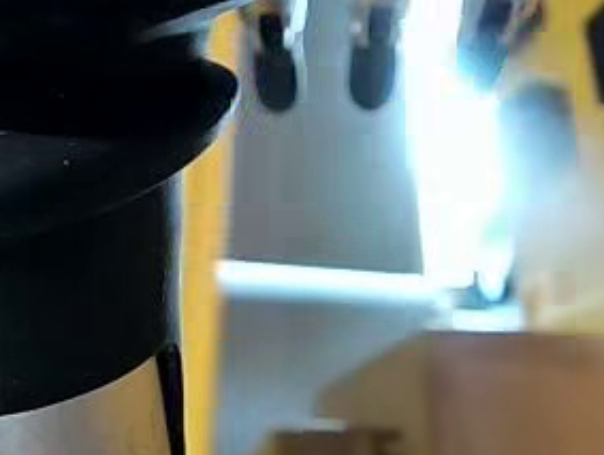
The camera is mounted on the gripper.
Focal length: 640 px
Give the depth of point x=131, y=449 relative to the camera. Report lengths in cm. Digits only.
9.0

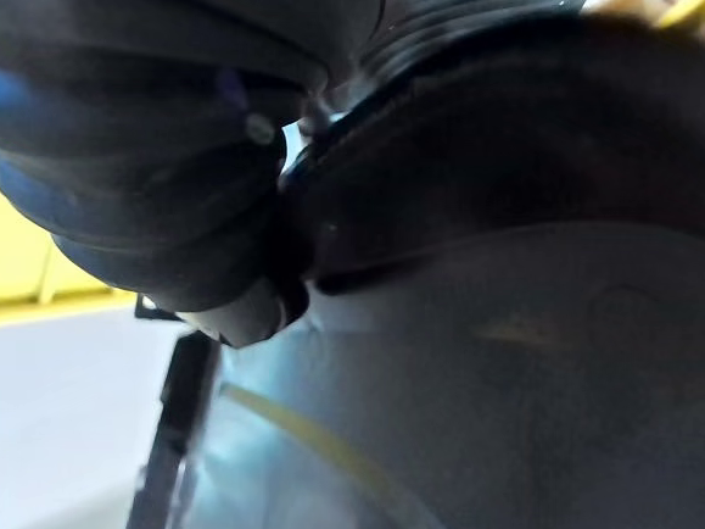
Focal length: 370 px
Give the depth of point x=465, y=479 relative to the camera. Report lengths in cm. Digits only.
9.7

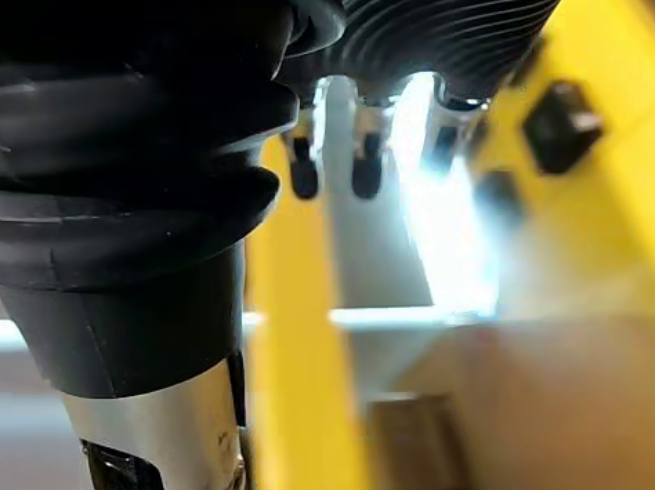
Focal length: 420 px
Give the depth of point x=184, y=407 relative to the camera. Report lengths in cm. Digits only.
8.1

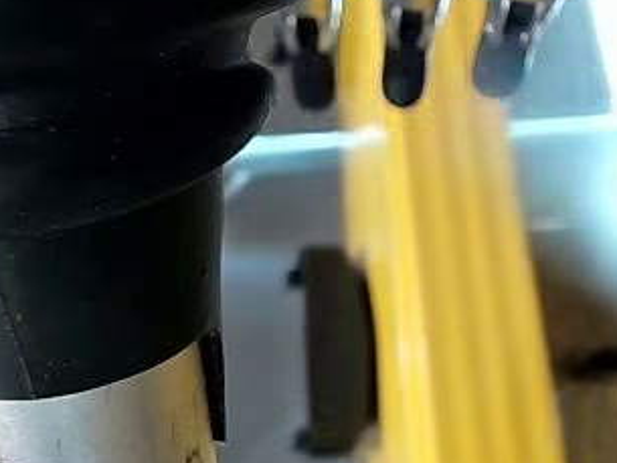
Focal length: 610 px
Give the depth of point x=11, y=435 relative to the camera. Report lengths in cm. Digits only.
8.2

